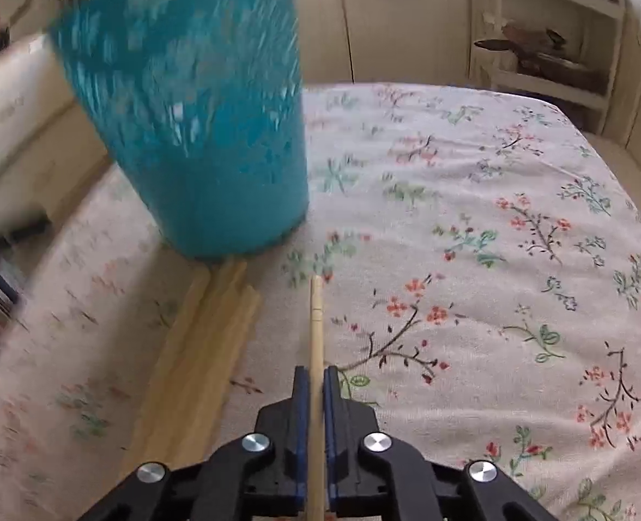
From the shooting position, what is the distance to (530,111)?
0.286 meters

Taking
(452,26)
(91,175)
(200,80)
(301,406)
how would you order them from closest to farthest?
(301,406) → (200,80) → (452,26) → (91,175)

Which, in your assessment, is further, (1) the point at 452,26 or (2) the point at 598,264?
(1) the point at 452,26

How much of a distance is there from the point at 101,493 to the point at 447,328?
0.608 ft

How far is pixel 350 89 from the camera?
0.346m

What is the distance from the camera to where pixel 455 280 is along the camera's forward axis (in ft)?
0.538

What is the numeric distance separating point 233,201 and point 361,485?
143 millimetres

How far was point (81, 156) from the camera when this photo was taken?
110.3 centimetres

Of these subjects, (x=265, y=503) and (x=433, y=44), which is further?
(x=433, y=44)

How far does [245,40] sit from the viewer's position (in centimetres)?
11.4

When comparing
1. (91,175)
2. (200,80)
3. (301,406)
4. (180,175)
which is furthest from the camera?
(91,175)

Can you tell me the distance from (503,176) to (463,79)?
0.879 metres

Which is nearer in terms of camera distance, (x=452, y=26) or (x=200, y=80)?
(x=200, y=80)

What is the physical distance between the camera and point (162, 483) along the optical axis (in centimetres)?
5.5

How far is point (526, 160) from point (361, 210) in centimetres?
15.3

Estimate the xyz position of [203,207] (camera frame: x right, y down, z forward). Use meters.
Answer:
(-0.060, -0.028, 0.163)

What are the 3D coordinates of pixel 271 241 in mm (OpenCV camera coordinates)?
(-29, -12, 196)

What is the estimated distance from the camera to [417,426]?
118 millimetres

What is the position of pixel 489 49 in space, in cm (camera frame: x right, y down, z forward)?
(35.2, -46.0, 54.2)

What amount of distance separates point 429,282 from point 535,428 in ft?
0.294

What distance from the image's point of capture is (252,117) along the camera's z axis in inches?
5.59

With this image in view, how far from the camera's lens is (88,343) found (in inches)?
6.49

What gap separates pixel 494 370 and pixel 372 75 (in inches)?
40.55
